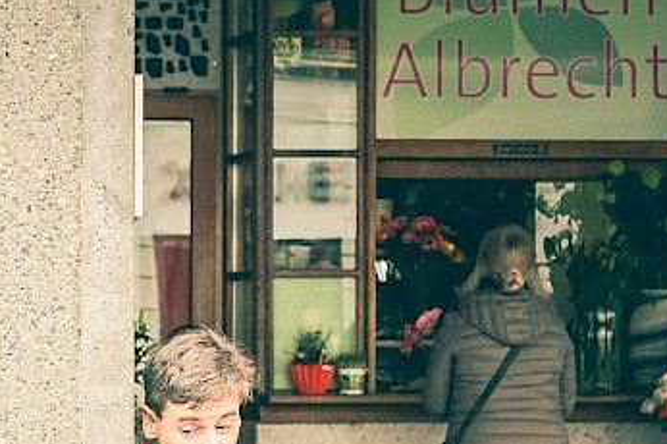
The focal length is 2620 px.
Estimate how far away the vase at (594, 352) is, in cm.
1141.4
